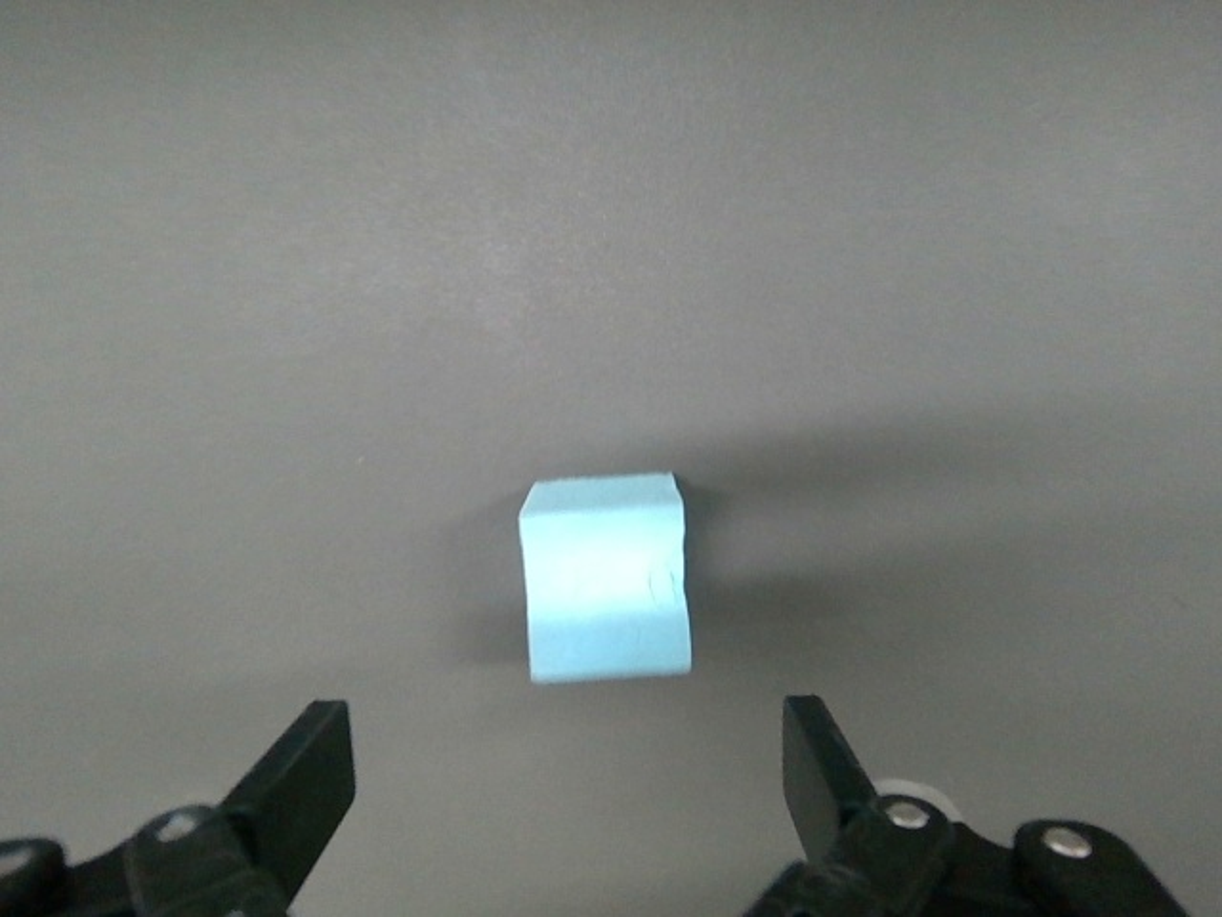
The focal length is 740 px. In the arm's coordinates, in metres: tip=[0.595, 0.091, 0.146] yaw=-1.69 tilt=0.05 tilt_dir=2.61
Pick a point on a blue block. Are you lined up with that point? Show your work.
Blue block: pixel (600, 535)
Going straight down, the gripper lands at: (592, 613)
Error right in the picture: about 0.003 m
Error up in the picture: about 0.026 m
Picture right, in the arm's axes = (cos(yaw), sin(yaw)) = (cos(-1.69), sin(-1.69)) = (-0.119, -0.993)
Picture up, in the arm's axes = (-sin(yaw), cos(yaw)) = (0.993, -0.119)
Move = error right * picture right + error up * picture up = 0.003 * (-0.119, -0.993) + 0.026 * (0.993, -0.119) = (0.025, -0.006) m
Target = tip + move = (0.595, 0.091) + (0.025, -0.006) = (0.620, 0.085) m
Distance to move = sqrt(0.025^2 + (-0.006)^2) = 0.026 m
Lined up (within 0.02 m)? 0.026 >= 0.02, so no
